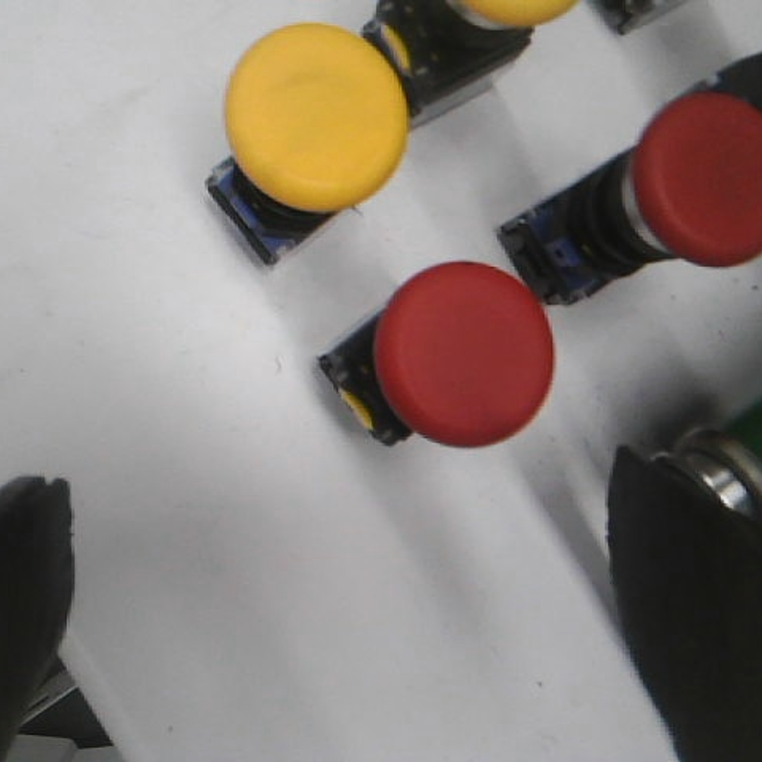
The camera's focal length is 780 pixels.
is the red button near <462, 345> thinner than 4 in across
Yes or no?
yes
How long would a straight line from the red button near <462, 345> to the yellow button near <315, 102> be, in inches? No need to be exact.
My estimate is 2 in.
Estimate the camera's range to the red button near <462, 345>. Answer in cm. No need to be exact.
Roughly 16 cm.
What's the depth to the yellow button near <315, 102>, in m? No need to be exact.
It's about 0.16 m away.
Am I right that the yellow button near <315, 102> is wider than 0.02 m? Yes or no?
yes
